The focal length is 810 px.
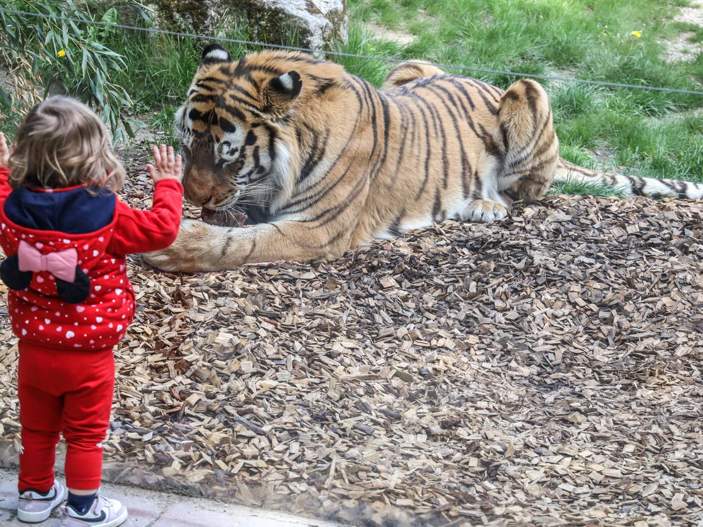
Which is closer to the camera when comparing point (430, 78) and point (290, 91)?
point (290, 91)

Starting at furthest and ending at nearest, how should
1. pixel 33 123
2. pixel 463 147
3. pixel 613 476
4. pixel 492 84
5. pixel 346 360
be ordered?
pixel 492 84
pixel 463 147
pixel 346 360
pixel 613 476
pixel 33 123

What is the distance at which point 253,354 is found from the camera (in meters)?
3.41

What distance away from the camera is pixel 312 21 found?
6234 mm

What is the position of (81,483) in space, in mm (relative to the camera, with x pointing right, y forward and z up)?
(-825, 2443, -671)

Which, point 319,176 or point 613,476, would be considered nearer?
point 613,476

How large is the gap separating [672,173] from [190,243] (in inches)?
160

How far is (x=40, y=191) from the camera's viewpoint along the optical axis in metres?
2.29

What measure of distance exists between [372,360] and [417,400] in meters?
0.31

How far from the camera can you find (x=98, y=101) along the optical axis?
4802mm

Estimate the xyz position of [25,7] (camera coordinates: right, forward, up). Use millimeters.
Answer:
(-1861, 4557, 1464)

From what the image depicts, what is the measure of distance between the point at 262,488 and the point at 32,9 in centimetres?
322

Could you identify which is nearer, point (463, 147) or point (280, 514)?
point (280, 514)

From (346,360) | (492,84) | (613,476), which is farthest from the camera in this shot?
(492,84)

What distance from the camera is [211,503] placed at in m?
2.68

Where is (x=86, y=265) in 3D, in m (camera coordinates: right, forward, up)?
(-0.77, 2.32, 0.00)

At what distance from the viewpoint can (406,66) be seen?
6.42 meters

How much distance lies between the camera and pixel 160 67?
6.06m

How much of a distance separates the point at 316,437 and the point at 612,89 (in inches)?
217

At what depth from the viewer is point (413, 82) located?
5.94 metres

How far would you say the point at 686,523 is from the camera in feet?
9.06

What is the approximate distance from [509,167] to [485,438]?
112 inches

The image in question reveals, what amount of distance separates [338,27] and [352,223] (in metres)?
2.57
